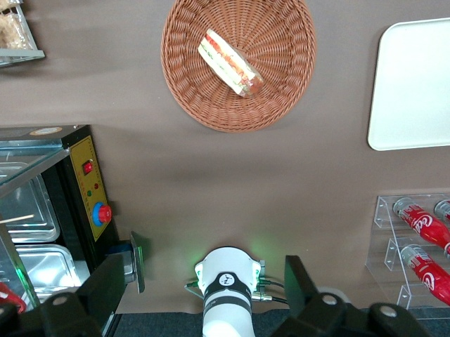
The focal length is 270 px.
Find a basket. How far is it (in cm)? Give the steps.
Location: (281, 84)
Edges: (162, 66), (313, 66)
Apparent size = 313 - 162 = 151 px
True size ~ 29.1 cm
Depth = focal length * true size / apparent size = 270 * 29.1 / 151 = 52.0 cm
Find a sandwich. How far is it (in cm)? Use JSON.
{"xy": [228, 62], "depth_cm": 47.8}
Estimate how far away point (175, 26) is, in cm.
50.4
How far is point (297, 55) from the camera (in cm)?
53.8
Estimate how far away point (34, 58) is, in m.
0.565
